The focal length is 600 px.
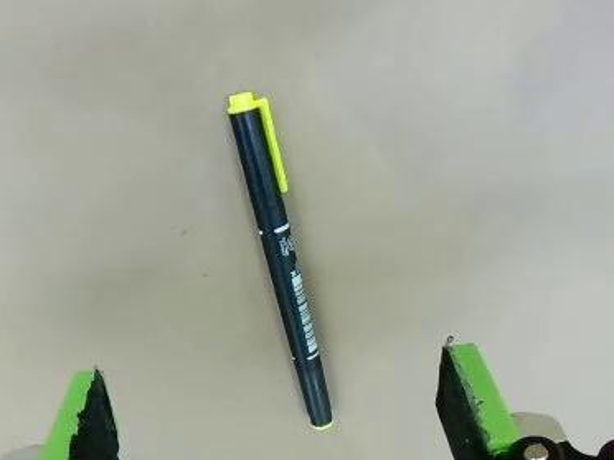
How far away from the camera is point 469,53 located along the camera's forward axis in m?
0.20

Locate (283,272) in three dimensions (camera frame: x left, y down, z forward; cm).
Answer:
(0.8, 1.5, 21.1)

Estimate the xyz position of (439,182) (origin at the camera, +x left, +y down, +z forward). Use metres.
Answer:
(-0.048, -0.017, 0.213)

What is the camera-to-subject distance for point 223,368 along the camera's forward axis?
23.4cm

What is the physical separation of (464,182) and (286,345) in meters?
0.09

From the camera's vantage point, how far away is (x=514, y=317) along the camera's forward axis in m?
0.23

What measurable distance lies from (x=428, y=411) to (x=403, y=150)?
0.362 feet

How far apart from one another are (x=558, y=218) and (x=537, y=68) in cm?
5.7

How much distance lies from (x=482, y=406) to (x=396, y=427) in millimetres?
139

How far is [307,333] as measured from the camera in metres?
0.22

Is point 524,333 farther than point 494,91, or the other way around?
point 524,333

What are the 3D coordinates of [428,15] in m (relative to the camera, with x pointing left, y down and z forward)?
(-0.043, -0.073, 0.195)

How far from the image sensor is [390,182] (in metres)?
0.21

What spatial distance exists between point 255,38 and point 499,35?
0.285 ft

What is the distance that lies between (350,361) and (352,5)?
0.441 feet

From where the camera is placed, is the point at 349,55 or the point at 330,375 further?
the point at 330,375

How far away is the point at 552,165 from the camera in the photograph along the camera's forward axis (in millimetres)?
212

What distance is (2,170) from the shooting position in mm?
209

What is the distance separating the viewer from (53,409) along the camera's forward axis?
240 millimetres

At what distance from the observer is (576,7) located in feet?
0.64

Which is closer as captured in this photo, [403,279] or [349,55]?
[349,55]
